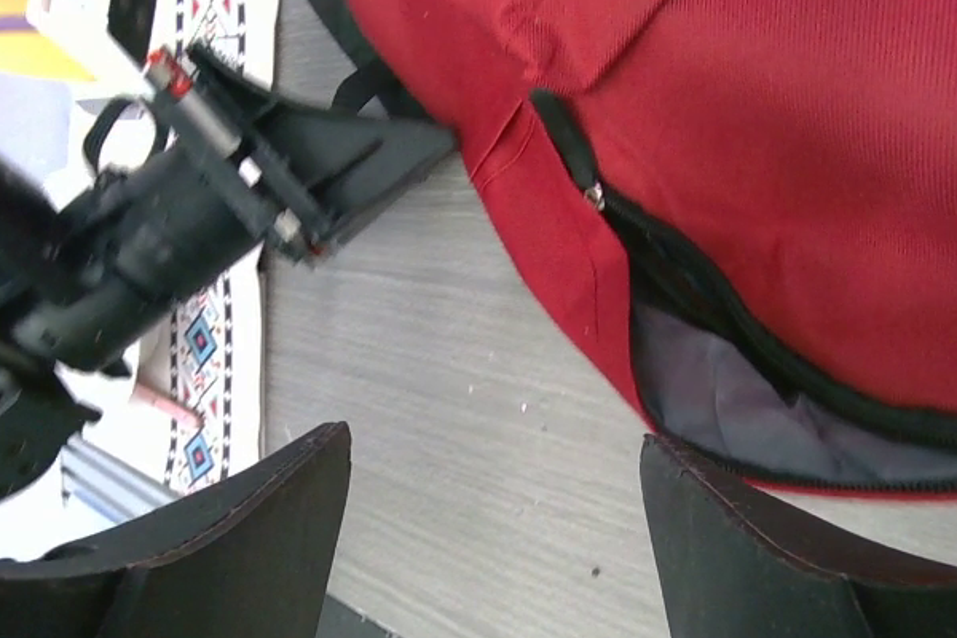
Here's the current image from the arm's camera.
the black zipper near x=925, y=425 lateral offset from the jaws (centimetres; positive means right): +13
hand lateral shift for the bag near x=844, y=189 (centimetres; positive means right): +10
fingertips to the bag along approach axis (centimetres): 7
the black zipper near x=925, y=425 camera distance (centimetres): 19
